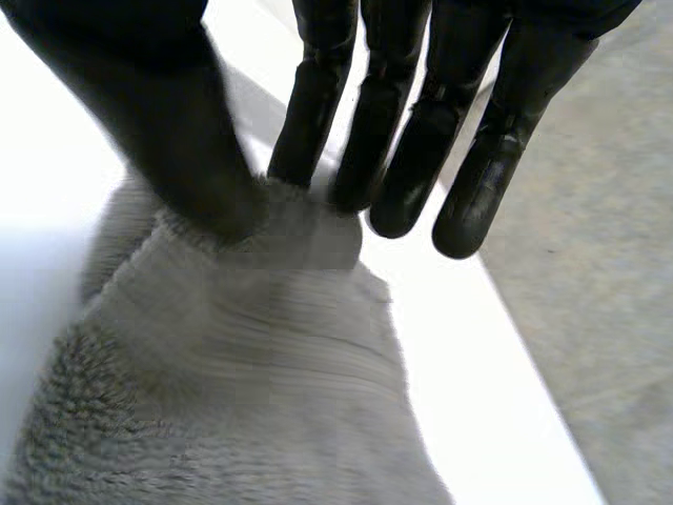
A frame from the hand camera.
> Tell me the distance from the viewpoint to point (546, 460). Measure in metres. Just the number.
0.438
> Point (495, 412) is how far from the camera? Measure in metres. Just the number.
0.413
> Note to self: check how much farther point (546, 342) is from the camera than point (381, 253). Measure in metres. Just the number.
0.173
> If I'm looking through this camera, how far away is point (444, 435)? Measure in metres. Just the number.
0.326
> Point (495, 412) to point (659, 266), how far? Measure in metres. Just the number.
0.321
